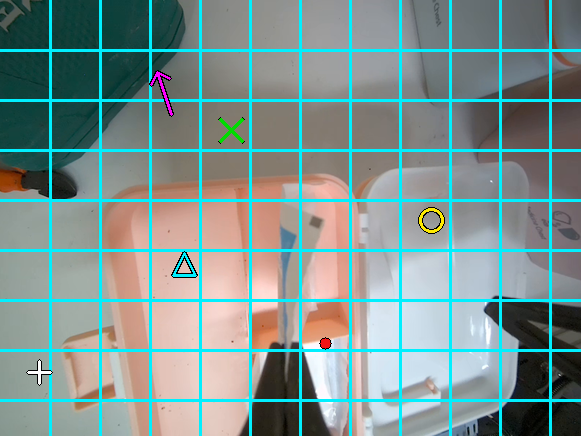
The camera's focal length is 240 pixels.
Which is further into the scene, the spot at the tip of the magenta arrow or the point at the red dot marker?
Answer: The spot at the tip of the magenta arrow.
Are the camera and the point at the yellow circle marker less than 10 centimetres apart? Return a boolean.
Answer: False
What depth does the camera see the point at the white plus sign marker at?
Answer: ~25.8 centimetres.
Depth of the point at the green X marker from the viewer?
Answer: ~26.0 centimetres.
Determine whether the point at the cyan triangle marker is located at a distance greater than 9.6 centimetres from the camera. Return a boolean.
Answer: True
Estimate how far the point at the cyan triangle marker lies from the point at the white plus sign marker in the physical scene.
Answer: ~25.0 centimetres.
